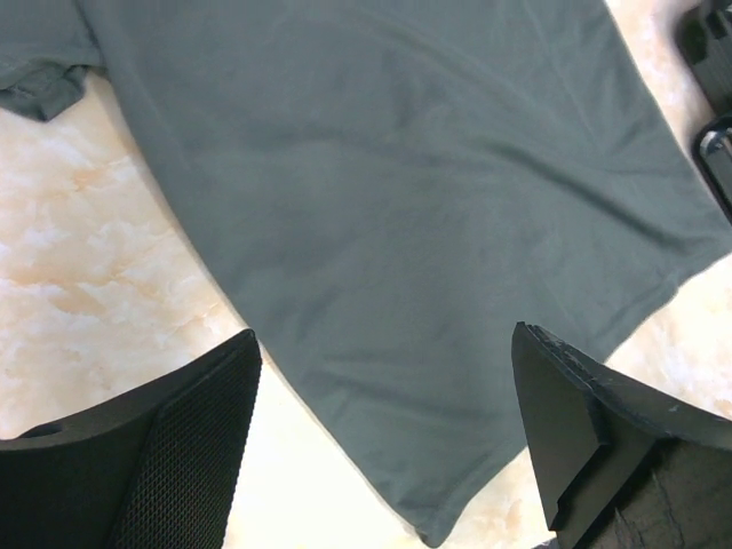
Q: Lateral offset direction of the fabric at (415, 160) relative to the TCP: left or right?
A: The answer is right.
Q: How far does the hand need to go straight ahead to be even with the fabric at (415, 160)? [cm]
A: Looks like 22.2 cm.
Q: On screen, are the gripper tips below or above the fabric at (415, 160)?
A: The gripper tips appear below the fabric at (415, 160) in the frame.
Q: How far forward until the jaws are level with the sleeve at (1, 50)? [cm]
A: I'd say 19.5 cm.
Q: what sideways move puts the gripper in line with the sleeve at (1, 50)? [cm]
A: Maybe 22.3 cm left.
